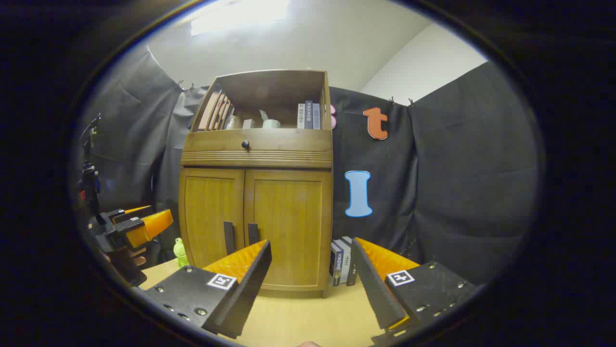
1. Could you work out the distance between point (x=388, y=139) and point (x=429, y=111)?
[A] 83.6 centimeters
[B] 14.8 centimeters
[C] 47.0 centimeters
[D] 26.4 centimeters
[C]
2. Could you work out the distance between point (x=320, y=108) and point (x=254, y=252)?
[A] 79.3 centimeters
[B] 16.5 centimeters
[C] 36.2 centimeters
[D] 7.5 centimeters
[A]
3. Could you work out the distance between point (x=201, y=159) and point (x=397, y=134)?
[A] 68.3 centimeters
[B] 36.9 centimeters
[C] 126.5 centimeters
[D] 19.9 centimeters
[C]
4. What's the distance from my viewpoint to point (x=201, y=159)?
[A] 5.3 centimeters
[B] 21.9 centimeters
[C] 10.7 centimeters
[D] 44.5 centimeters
[D]
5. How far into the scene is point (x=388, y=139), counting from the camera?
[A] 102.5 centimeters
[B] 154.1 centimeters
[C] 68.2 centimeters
[A]
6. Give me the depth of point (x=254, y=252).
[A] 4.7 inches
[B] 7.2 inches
[A]
